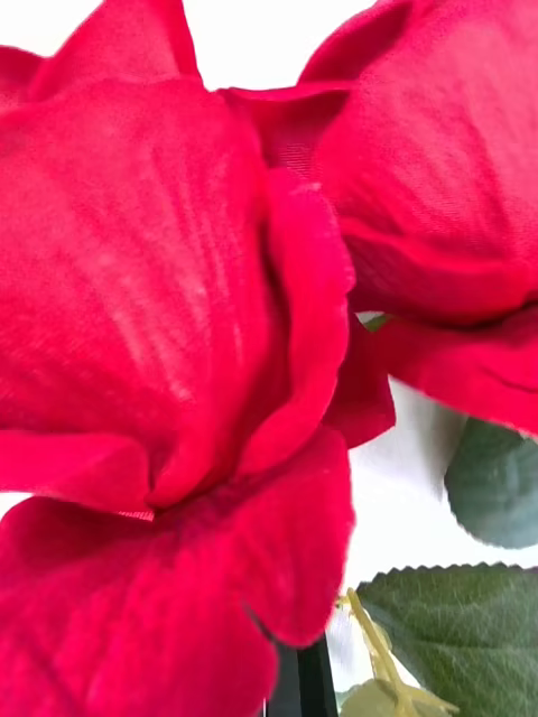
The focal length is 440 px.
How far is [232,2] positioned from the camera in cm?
12.2

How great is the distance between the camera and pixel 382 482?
11.7cm

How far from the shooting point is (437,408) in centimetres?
12.2

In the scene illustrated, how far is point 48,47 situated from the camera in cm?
11.2

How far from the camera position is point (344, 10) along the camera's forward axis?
12.7 centimetres

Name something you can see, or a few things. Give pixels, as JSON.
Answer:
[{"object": "red flowers", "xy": [169, 337]}]

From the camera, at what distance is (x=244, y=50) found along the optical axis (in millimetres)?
121

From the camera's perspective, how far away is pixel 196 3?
0.120 metres

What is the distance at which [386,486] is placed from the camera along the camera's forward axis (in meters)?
0.117

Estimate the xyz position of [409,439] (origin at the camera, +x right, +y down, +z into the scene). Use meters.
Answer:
(0.039, 0.022, 0.120)

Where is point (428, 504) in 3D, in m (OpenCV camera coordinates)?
(0.044, 0.040, 0.119)

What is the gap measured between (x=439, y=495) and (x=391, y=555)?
21 mm
